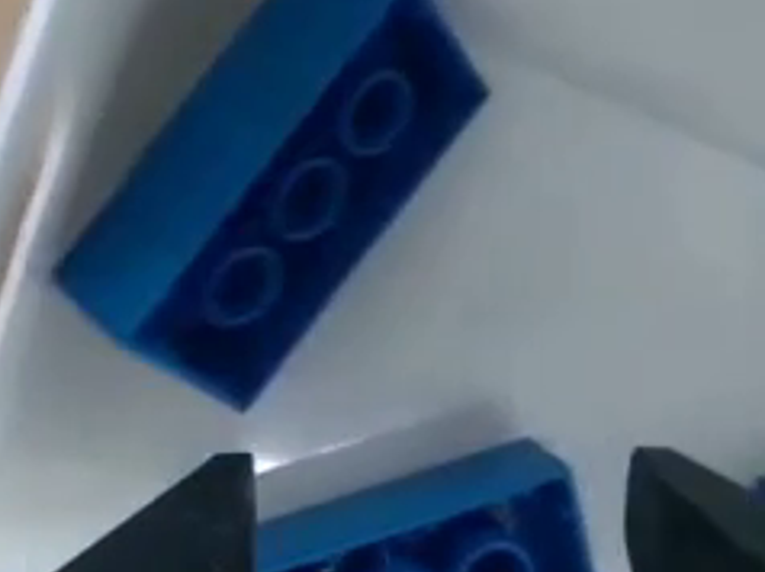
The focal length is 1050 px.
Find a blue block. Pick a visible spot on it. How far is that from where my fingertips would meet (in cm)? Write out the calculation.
Where the fingertips would meet: pixel (453, 492), depth: about 10.9 cm
Blue block: pixel (329, 104), depth: about 15.1 cm
Forward = object depth - fingertip depth = 15.1 - 10.9 = 4.2 cm
Right of the fingertips: about -1.4 cm
Down from the fingertips: about -4.9 cm
Straight-line distance = sqrt(forward^2 + right^2 + down^2) = sqrt(4.2^2 + (-1.4)^2 + (-4.9)^2) = 6.6 cm
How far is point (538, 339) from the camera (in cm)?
19.7
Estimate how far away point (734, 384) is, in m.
0.207
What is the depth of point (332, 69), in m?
0.150
